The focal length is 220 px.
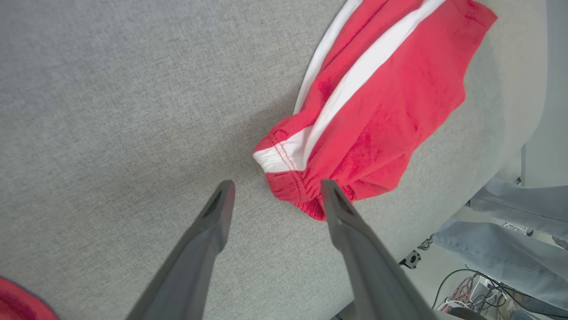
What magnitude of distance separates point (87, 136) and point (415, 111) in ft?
0.882

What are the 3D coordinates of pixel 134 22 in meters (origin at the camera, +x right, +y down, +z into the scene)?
(-0.099, -0.096, 0.140)

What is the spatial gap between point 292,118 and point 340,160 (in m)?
0.042

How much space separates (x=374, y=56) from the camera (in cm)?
16.6

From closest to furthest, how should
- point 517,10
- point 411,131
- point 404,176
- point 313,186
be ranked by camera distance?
point 313,186, point 411,131, point 404,176, point 517,10

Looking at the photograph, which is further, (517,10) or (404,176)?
(517,10)

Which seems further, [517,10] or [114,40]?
[517,10]

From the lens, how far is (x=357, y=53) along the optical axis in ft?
0.582

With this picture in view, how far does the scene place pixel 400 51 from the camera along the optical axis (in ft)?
0.638

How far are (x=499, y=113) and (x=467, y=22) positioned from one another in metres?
0.158

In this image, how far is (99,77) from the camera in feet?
0.451

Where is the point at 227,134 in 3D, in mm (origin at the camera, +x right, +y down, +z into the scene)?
(-44, -26, 169)

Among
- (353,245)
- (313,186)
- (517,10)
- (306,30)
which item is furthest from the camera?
(517,10)

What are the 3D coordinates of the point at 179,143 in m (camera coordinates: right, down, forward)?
(-0.077, -0.018, 0.159)

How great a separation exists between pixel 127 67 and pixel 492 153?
18.44 inches

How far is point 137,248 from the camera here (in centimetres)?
16.2

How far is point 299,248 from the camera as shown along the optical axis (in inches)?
8.53

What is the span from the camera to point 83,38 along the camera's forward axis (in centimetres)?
13.2

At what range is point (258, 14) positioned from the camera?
16.4 cm

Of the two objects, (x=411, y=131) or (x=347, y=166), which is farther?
(x=411, y=131)

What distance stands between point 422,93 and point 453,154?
0.399 ft

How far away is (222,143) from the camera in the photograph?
16.9 centimetres

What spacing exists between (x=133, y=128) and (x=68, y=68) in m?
0.052
